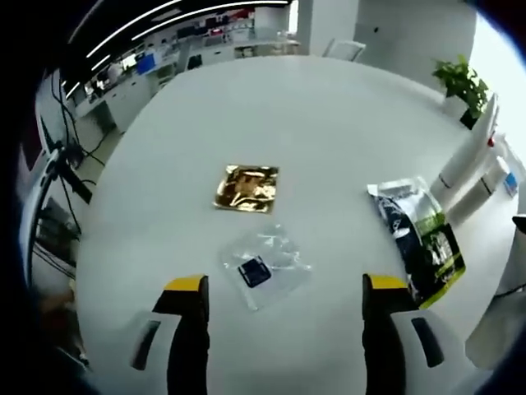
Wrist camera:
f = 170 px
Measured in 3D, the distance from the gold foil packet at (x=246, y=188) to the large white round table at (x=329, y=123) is 18.8 centimeters.
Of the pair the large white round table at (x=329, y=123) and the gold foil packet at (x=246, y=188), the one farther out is the large white round table.
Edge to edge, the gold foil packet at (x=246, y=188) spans 6.7 centimeters.
